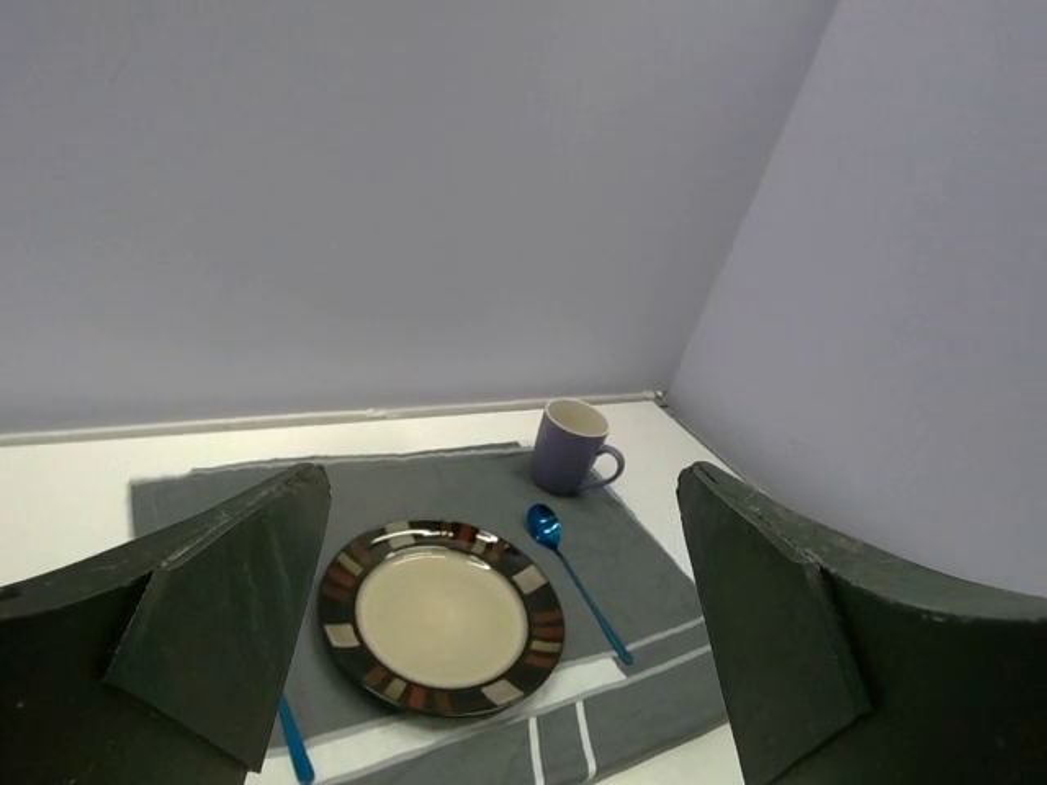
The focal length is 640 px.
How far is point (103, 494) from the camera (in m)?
0.60
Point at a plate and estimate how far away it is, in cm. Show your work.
Position in the image: (442, 620)
Endpoints: (319, 618), (561, 618)
Size in pixels = 561 − 319 = 242 px
Actual size ≈ 22.1 cm
Depth = focal length × actual size ÷ size in pixels = 640 × 22.1 ÷ 242 = 58.4 cm
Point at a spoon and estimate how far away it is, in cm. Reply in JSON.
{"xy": [543, 524], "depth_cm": 71.7}
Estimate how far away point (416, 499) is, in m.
0.71
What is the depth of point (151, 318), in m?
0.66
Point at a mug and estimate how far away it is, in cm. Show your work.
Position in the image: (573, 432)
Endpoints: (578, 401), (578, 491)
Size in pixels = 491 − 401 = 90 px
Actual size ≈ 11.3 cm
Depth = focal length × actual size ÷ size in pixels = 640 × 11.3 ÷ 90 = 80.4 cm
